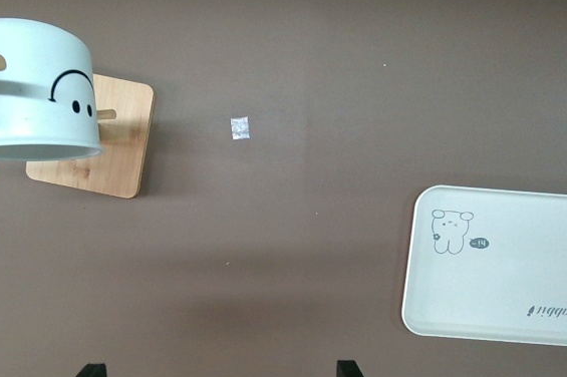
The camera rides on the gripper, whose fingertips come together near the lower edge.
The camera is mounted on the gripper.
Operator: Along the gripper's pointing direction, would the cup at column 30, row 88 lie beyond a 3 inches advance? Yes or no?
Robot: Yes
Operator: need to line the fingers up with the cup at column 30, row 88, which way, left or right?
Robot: Left, I think.
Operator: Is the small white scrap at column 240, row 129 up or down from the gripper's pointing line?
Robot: Go up.
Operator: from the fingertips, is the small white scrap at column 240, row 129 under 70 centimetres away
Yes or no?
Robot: Yes
